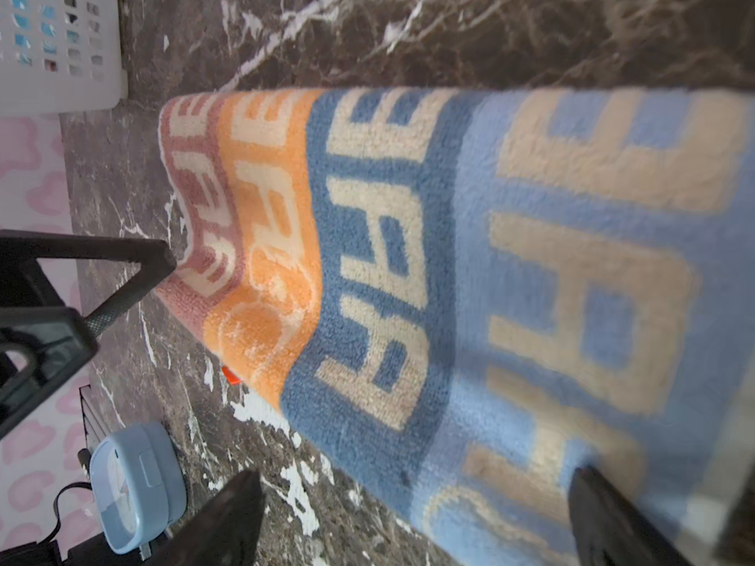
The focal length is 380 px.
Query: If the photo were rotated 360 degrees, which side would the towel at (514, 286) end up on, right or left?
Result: right
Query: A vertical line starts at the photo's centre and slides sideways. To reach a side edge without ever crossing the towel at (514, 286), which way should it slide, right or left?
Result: left
